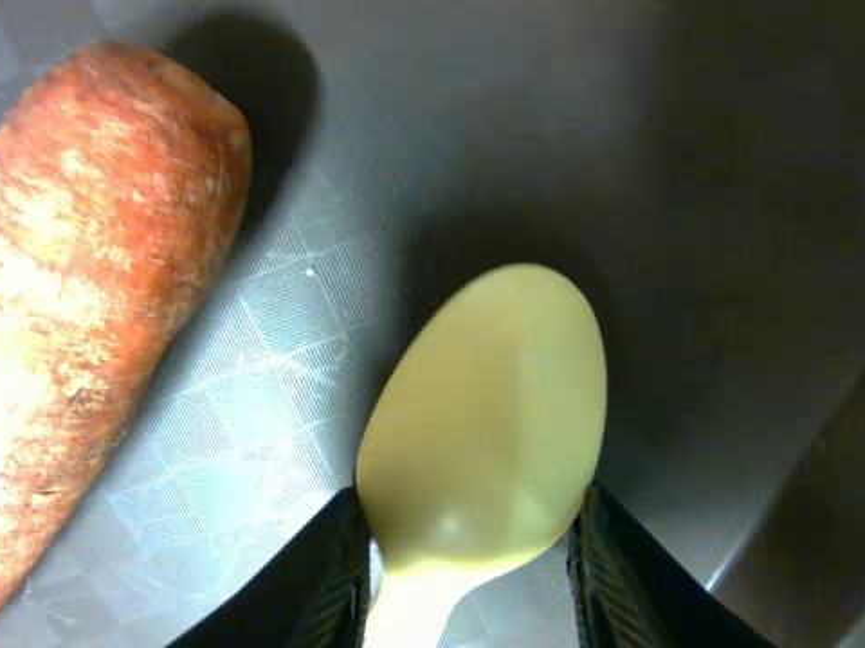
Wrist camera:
Suppose the pale yellow spoon at pixel (483, 414) and the orange carrot at pixel (51, 308) switched positions. On which side of the pale yellow spoon at pixel (483, 414) would the orange carrot at pixel (51, 308) then be, right or left?

Right

Tapping the orange carrot at pixel (51, 308) on its right edge sends it which way, away from the centre or toward the centre of the image?

Away from the centre

